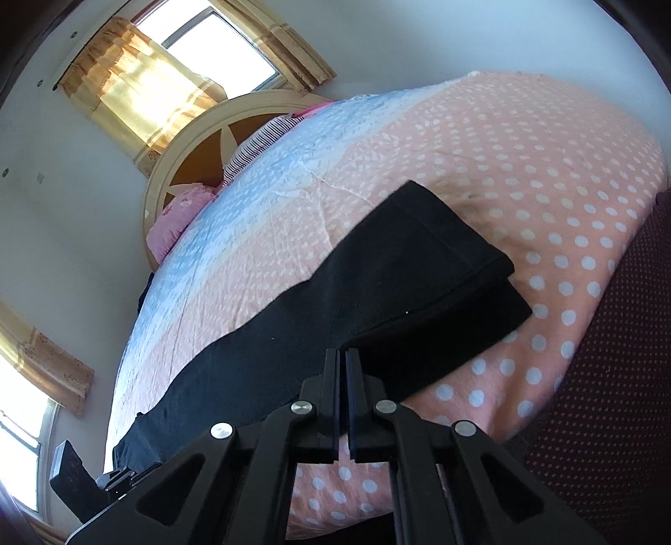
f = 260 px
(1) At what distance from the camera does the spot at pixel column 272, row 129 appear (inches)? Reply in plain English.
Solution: The camera sees the spot at pixel column 272, row 129 at a depth of 51.4 inches.
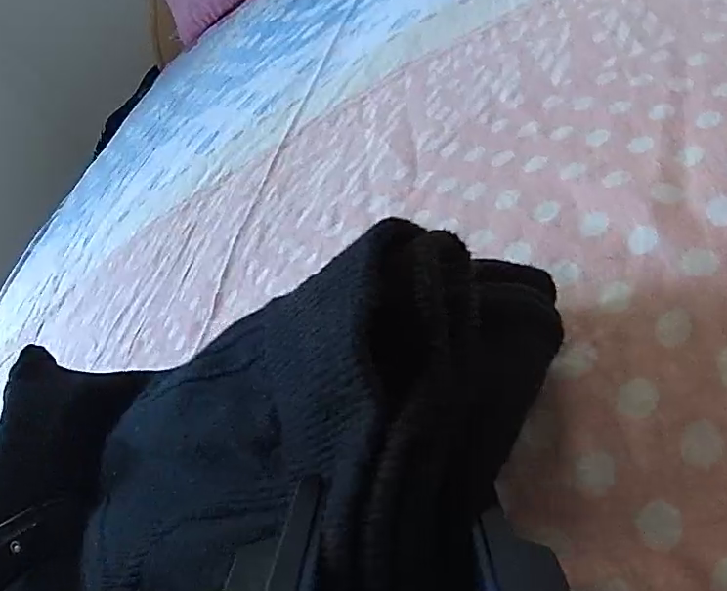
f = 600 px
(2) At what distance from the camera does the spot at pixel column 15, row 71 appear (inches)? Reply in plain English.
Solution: The camera sees the spot at pixel column 15, row 71 at a depth of 76.8 inches.
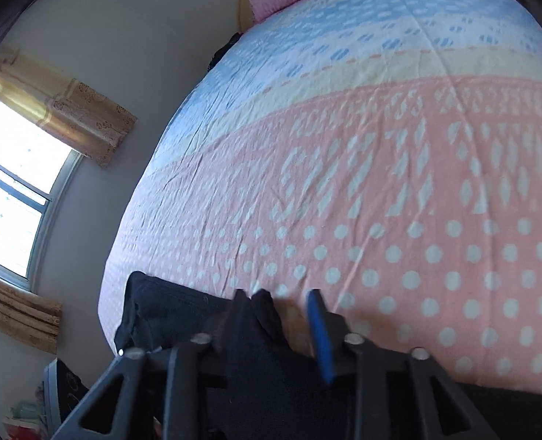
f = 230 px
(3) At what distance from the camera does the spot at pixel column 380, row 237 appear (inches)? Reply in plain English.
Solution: The camera sees the spot at pixel column 380, row 237 at a depth of 4.9 inches.
